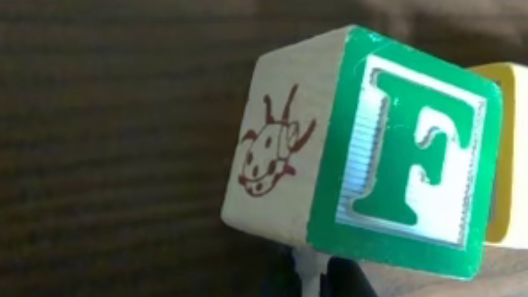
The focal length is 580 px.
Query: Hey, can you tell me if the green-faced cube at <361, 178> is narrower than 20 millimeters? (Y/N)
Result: N
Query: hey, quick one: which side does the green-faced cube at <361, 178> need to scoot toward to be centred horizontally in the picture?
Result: left
